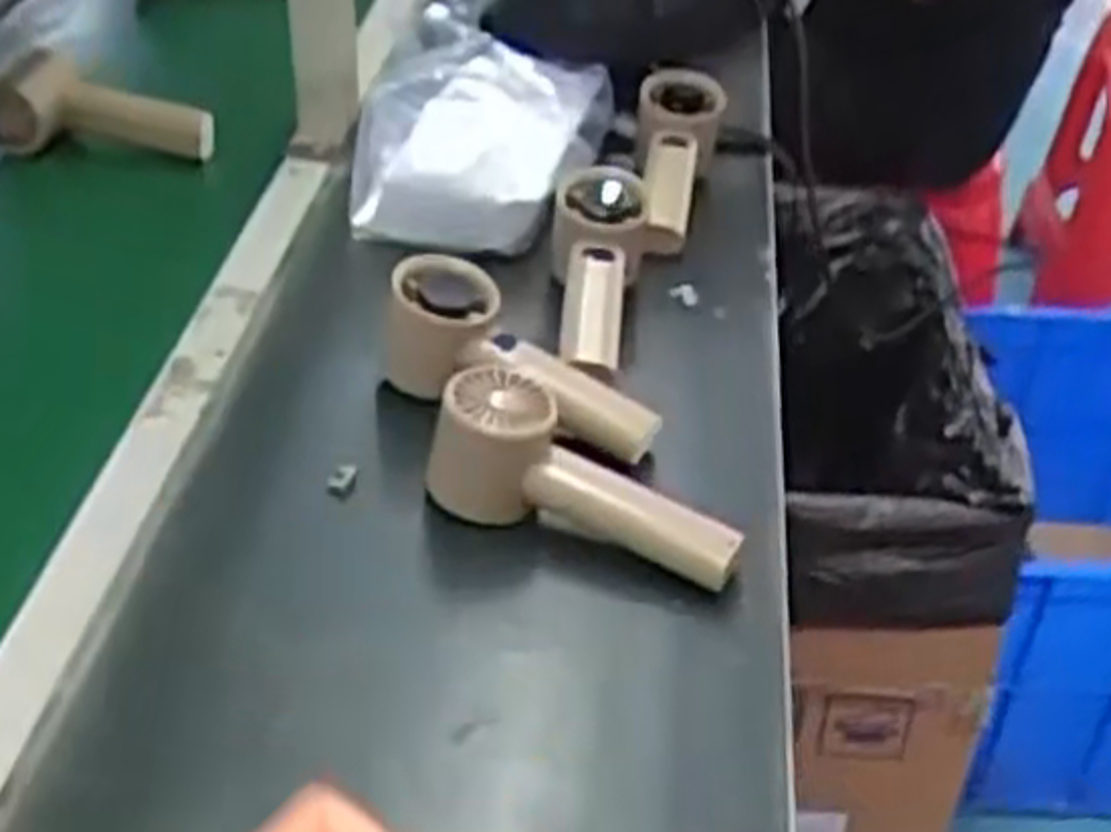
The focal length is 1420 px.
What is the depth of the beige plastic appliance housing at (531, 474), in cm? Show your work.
Opposite edges: (431, 444), (742, 535)
Physical size ~ 15.8 cm
Size in pixels = sqrt((742 - 431)**2 + (535 - 444)**2) = 324 px
Distance from the camera = focal length * physical size / size in pixels = 1420 * 15.8 / 324 = 69.2 cm
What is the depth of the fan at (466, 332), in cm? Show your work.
Opposite edges: (383, 334), (660, 423)
Physical size ~ 15.3 cm
Size in pixels = sqrt((660 - 383)**2 + (423 - 334)**2) = 291 px
Distance from the camera = focal length * physical size / size in pixels = 1420 * 15.3 / 291 = 74.7 cm
